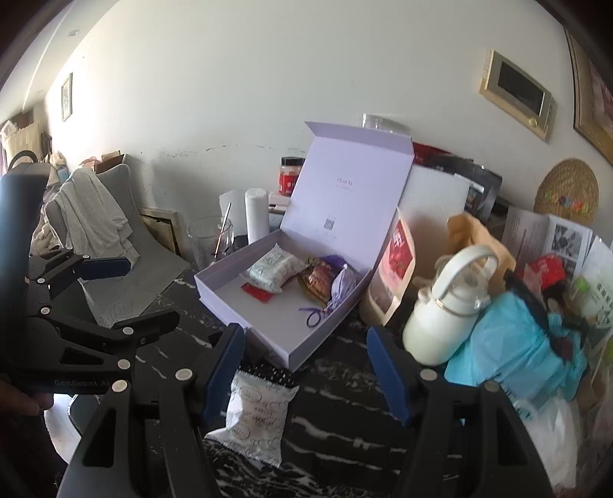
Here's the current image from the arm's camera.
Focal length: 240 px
**Question:** distance from camera to the white snack packet near 258,416 in m? Roughly is fine.
**Answer:** 0.22

**Question:** Depth check: which is nearer the camera, the point at 150,270 or the point at 282,362?
**Answer:** point at 282,362

**Question:** Is the point at 166,365 more distant from the camera than 0.2 m? Write 1 for yes and 0 for no.
**Answer:** 1

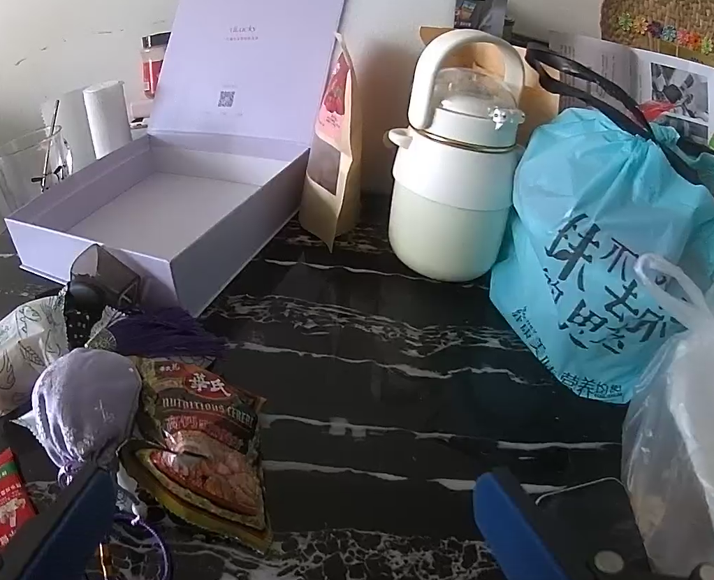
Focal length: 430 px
**Question:** distance from camera to the white kettle near 458,189 in m? Roughly is fine.
**Answer:** 0.29

**Question:** Depth check: which is nearer the camera, the point at 179,21 or the point at 612,499?
**Answer:** point at 612,499

**Question:** Is the brown cereal packet near 207,454 more distant from the camera than 0.34 m? Write 1 for yes and 0 for no.
**Answer:** 0

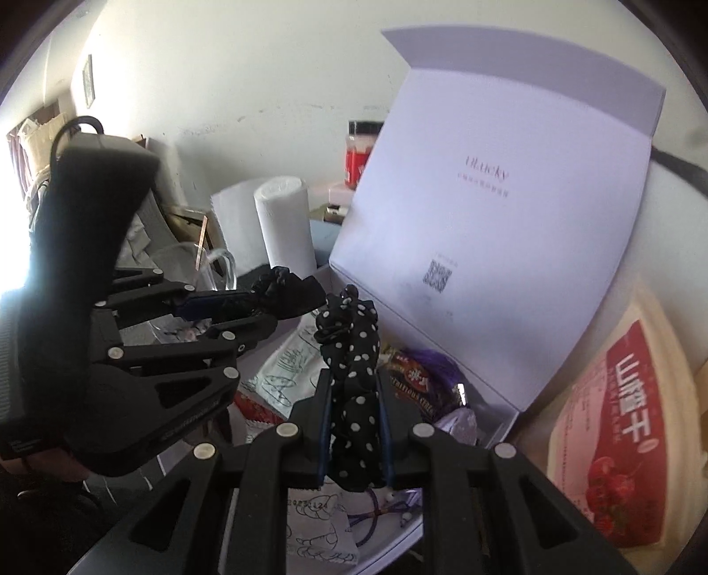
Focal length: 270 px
**Question:** distance from camera to the polka-dot scrunchie near 354,375 in m? Roughly is fine.
**Answer:** 0.11

**Question:** Depth check: which is nearer the camera, the point at 449,194 or the point at 237,206?
**Answer:** point at 449,194

**Question:** Is the point at 200,438 more distant from the camera than 0.06 m? Write 1 for yes and 0 for no.
**Answer:** 1

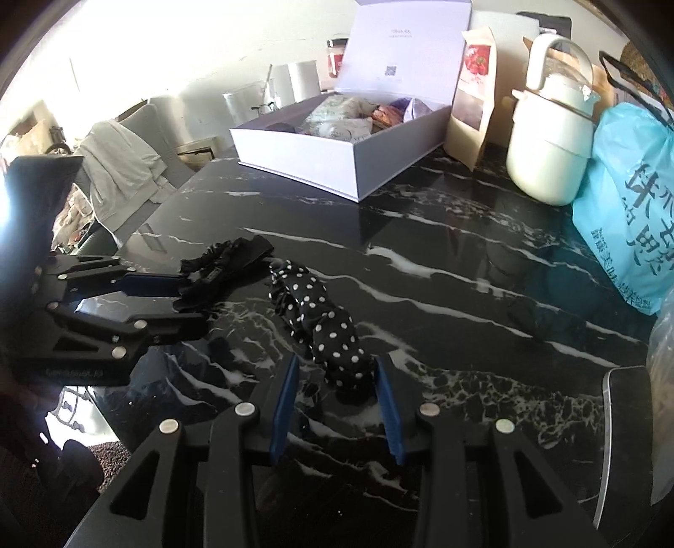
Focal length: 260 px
**Question:** distance from camera to the point at 394,407 in m? Roughly is fine.
**Answer:** 0.08

**Question:** Depth check: which is nearer the camera, the point at 408,148 or the point at 379,460?
**Answer:** point at 379,460

**Question:** Is the point at 296,502 more distant from the camera than 0.06 m? Write 1 for yes and 0 for no.
**Answer:** 1

